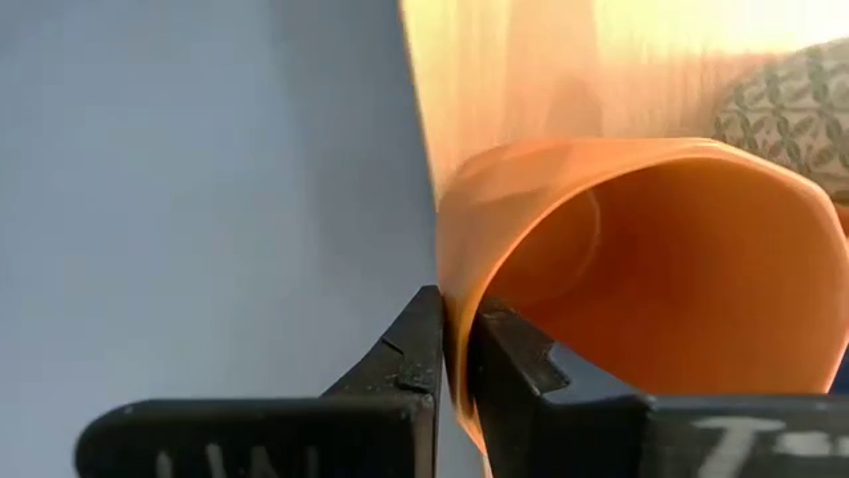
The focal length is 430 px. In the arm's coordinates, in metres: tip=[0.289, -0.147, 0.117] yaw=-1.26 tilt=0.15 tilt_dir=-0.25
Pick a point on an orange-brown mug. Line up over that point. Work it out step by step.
Orange-brown mug: pixel (637, 252)
Spot straight below the gripper: (425, 221)
Offset right in the image ≈ 0.066 m
Offset up in the image ≈ 0.005 m (measured in the arm's xy plane; from this camera angle, the point appears below the landing spot)
Image right, in the arm's axes = (cos(yaw), sin(yaw)) = (cos(-1.26), sin(-1.26)) = (0.306, -0.952)
Image up, in the arm's axes = (-sin(yaw), cos(yaw)) = (0.952, 0.306)
Move = offset right × image right + offset up × image up = 0.066 × (0.306, -0.952) + 0.005 × (0.952, 0.306) = (0.025, -0.061) m
New position = tip + move = (0.289, -0.147) + (0.025, -0.061) = (0.314, -0.208) m
Length of the move = √(0.025² + (-0.061)²) = 0.066 m
Lined up before moving (within 0.02 m)? 0.066 ≥ 0.02, so no
